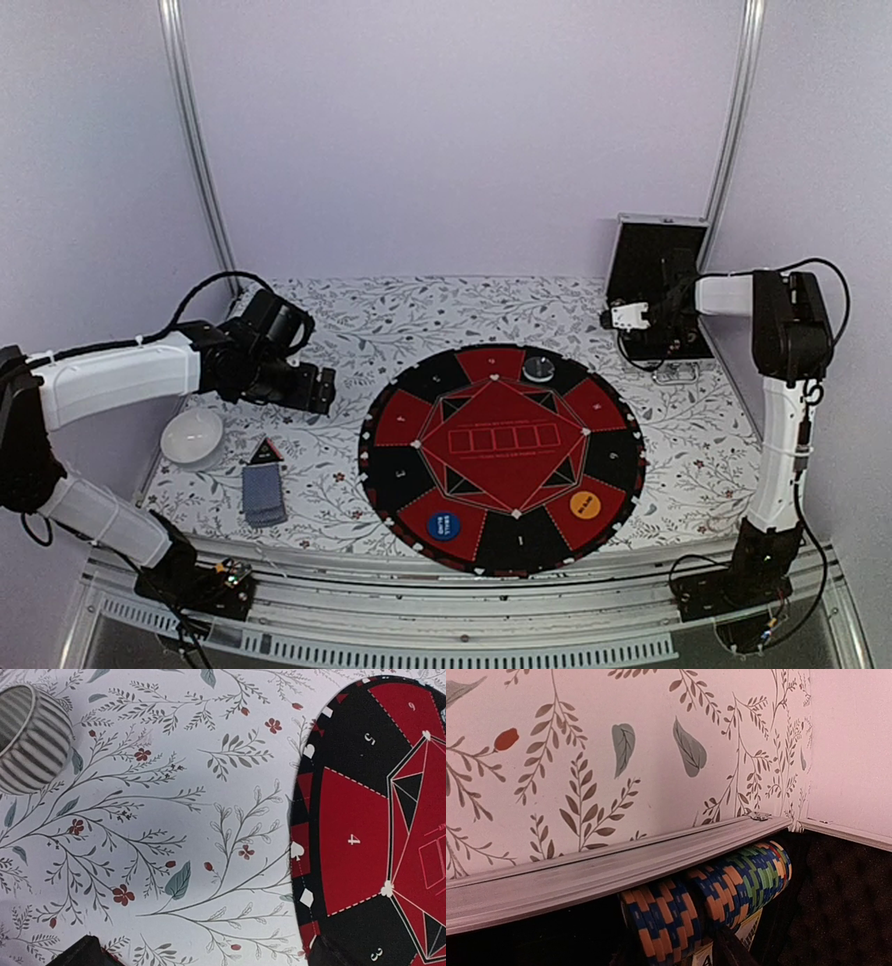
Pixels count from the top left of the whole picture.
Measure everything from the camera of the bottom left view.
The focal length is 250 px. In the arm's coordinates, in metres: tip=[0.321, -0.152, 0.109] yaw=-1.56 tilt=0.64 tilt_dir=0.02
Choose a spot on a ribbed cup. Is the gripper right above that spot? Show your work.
Ribbed cup: at (18, 739)
Going straight down, the gripper lands at: (207, 914)
Offset right in the image ≈ -0.140 m
Offset up in the image ≈ 0.125 m
Image right, in the arm's axes = (cos(yaw), sin(yaw)) = (cos(-1.56), sin(-1.56)) = (0.011, -1.000)
Image up, in the arm's axes = (-sin(yaw), cos(yaw)) = (1.000, 0.011)
Move = offset right * image right + offset up * image up = -0.140 * (0.011, -1.000) + 0.125 * (1.000, 0.011) = (0.123, 0.141) m
New position = tip + move = (0.321, -0.152) + (0.123, 0.141) = (0.444, -0.011) m
Distance to move = sqrt(0.123^2 + 0.141^2) = 0.187 m
Lined up (within 0.02 m)? 0.187 >= 0.02, so no
